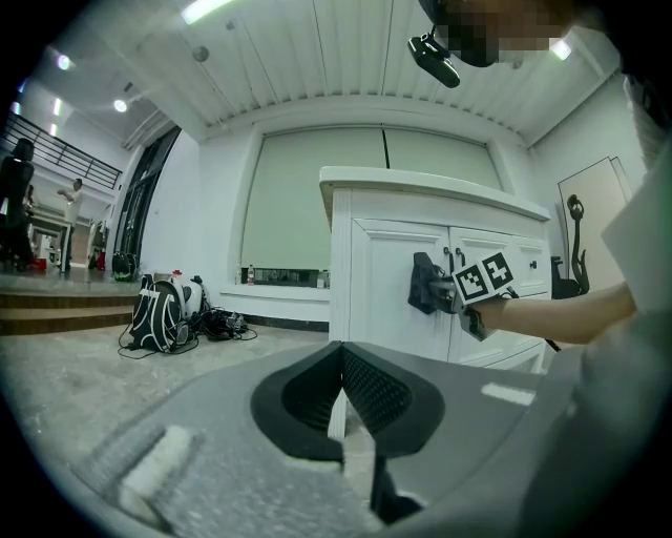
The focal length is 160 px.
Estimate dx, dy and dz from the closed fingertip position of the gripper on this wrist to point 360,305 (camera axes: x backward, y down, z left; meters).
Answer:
(-0.260, 0.040, -0.044)

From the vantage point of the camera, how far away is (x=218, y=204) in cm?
155.0

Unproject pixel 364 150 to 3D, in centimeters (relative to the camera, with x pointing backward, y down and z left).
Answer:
(-165.2, -138.8, -31.4)

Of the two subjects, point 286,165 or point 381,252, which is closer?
point 381,252

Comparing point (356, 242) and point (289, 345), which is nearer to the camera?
point (356, 242)

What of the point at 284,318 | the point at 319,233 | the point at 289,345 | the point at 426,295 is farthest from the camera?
the point at 319,233

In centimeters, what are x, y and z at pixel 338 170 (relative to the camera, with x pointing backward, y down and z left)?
(-37.2, -24.5, 0.0)

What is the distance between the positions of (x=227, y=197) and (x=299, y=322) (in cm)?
163.5

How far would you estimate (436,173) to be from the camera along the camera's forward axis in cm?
155.7

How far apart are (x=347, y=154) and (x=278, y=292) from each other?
1720 mm

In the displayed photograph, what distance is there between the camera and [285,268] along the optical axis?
1598 mm

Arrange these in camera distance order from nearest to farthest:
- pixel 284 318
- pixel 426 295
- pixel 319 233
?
pixel 426 295 < pixel 284 318 < pixel 319 233

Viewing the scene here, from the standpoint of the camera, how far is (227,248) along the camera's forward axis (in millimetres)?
1493

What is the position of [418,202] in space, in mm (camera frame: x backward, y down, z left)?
(-394, -176, -219)

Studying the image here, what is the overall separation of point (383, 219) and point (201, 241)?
2.079m

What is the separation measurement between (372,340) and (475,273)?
26.7cm

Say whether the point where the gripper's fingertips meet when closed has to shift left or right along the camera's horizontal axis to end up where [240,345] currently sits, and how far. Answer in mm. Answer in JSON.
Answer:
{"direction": "left", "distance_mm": 683}

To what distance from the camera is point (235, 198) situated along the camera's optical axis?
5.061 ft

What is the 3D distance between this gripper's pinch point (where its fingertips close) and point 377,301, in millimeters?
279

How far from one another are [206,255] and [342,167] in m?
1.892

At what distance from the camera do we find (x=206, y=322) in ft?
3.174

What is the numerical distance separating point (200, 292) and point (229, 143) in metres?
2.033

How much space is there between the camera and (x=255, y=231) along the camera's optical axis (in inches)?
64.99

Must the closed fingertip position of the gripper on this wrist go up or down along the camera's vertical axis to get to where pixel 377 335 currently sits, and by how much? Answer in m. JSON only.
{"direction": "down", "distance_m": 0.117}

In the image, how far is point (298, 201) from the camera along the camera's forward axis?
5.392ft

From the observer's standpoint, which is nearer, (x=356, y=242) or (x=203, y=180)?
(x=356, y=242)

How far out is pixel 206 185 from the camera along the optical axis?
1589 mm
